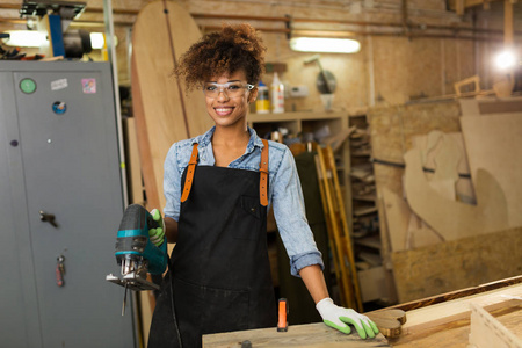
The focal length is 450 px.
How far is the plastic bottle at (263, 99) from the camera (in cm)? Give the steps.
Edges: (262, 81), (261, 113)
Real size across the view ≈ 25.0 cm
Size in pixels = √((262 − 261)² + (113 − 81)²) = 32 px
Depth = focal length × real size / size in pixels = 450 × 25.0 / 32 = 351.6 cm
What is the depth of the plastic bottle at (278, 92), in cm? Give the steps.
Edges: (276, 72), (276, 113)
Real size across the view ≈ 32.6 cm
Size in pixels = 113 − 72 = 41 px
Depth = focal length × real size / size in pixels = 450 × 32.6 / 41 = 357.8 cm
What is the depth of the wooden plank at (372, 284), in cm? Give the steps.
Edges: (370, 268), (375, 300)
Real size across the view ≈ 27.5 cm
Size in pixels = √((375 − 370)² + (300 − 268)²) = 32 px
Depth = focal length × real size / size in pixels = 450 × 27.5 / 32 = 386.7 cm
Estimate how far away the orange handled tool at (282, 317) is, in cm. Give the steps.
Edges: (282, 298), (282, 331)
Real size across the view ≈ 9.8 cm
Size in pixels = 331 − 298 = 33 px
Depth = focal length × real size / size in pixels = 450 × 9.8 / 33 = 133.6 cm
